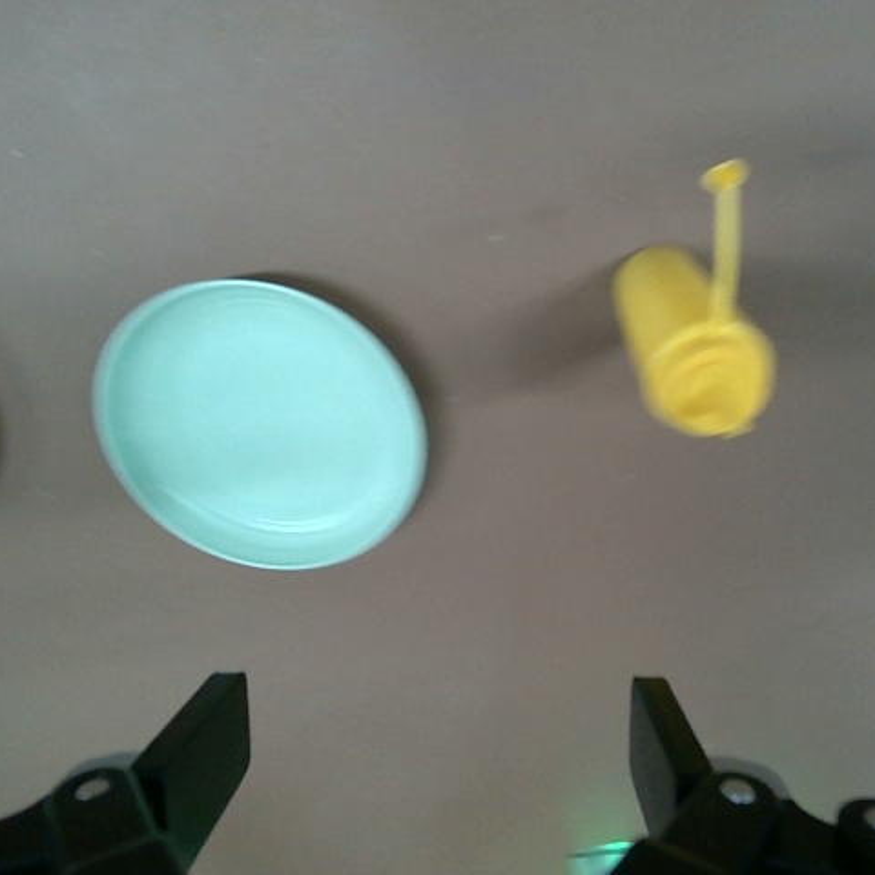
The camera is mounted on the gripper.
Determine the left-right offset of the mint-green plate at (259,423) from the fingertips. Reply in plain English. Answer: Looks like 0.135 metres to the left.
Determine the left-right offset of the yellow squeeze bottle from the fingertips. Reply in plain English. Answer: Looks like 0.093 metres to the right.
Please tell me the depth of the yellow squeeze bottle as seen from the camera. Reply in plain English. Answer: Roughly 0.269 metres from the viewpoint.
